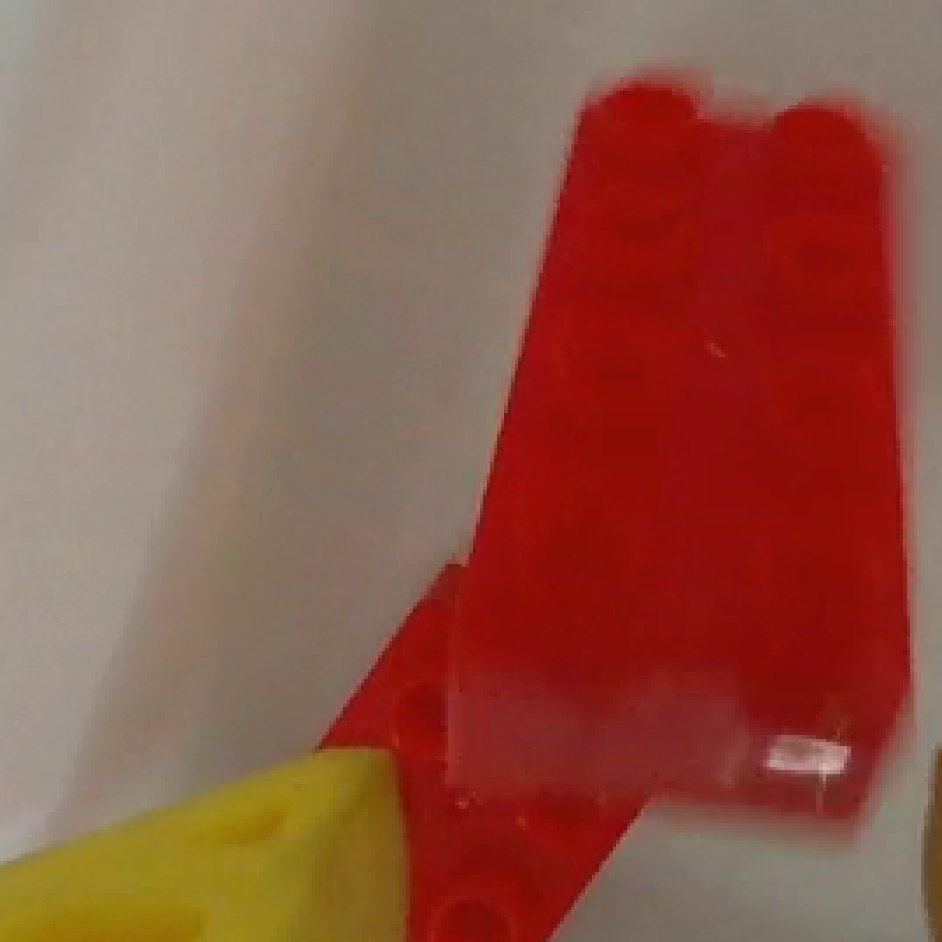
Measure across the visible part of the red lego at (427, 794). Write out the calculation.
True size ≈ 3.1 cm
Opposite edges: (335, 728), (574, 900)
Apparent size = √((574 - 335)² + (900 - 728)²) = 294 px
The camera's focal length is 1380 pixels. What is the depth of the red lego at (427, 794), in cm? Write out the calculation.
Depth = focal length × true size / apparent size = 1380 × 3.1 / 294 = 14.6 cm
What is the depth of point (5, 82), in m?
0.084
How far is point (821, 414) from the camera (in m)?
0.091
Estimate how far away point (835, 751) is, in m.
0.078
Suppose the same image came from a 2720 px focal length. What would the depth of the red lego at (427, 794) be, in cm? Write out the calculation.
Depth = focal length × true size / apparent size = 2720 × 3.1 / 294 = 28.7 cm
